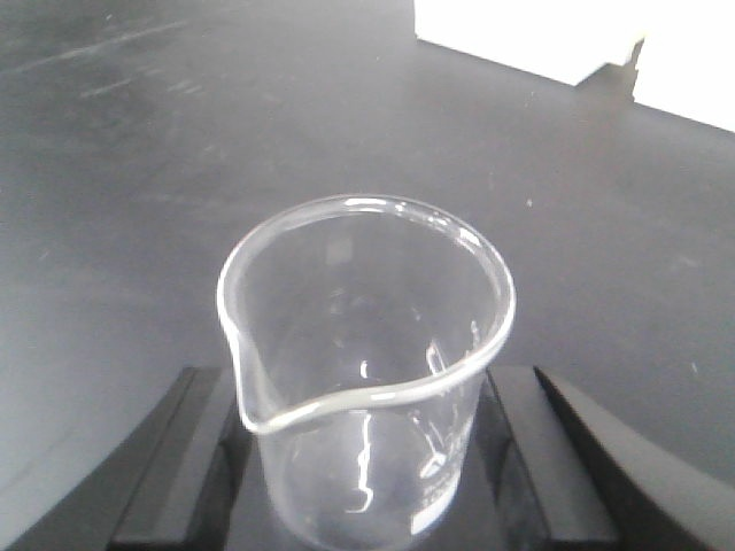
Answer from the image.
Is the gap between the camera and the surface at (436, 496) smaller than 6.4 centimetres?
Nope
which is nearer, the surface at (192, 488) or the surface at (279, 351)
surface at (192, 488)
Depth-wise, the surface at (712, 467) or the surface at (146, 64): which comes first?
surface at (712, 467)
Distance of the surface at (192, 488) relative to the surface at (712, 467) in centimetres? Just the number.
15.1
Work out how far the surface at (261, 419) is from the camera's viewpoint. Report lengths in centimetres. Just the number.
11.4
Distance of the surface at (619, 452) from the lens in centimetres? Just the number.
7.7
